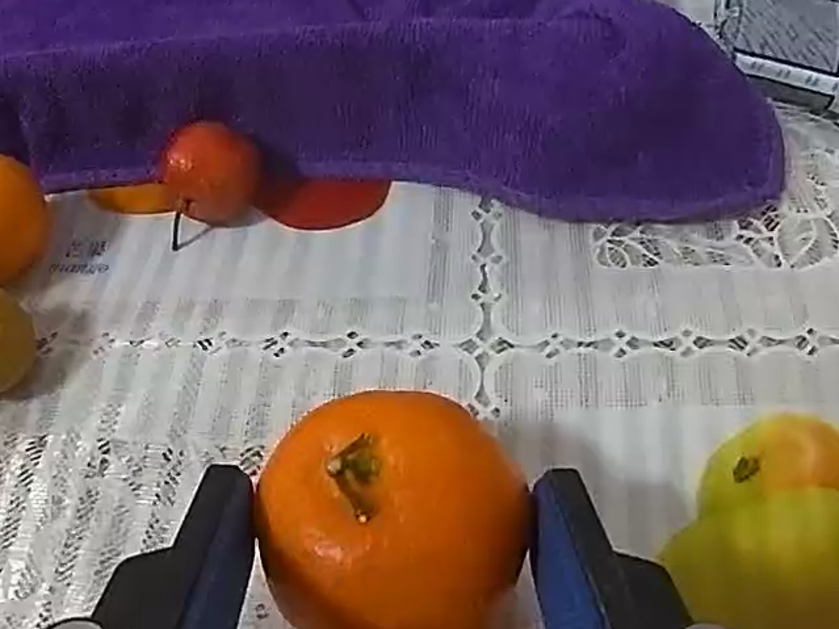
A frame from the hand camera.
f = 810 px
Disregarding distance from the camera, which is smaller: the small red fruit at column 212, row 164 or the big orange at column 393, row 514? small red fruit
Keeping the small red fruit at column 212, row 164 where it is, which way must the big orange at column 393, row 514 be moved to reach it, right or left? left
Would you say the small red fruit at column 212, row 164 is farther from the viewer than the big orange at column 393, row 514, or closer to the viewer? farther
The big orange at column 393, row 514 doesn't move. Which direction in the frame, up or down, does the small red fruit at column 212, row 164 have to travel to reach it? down
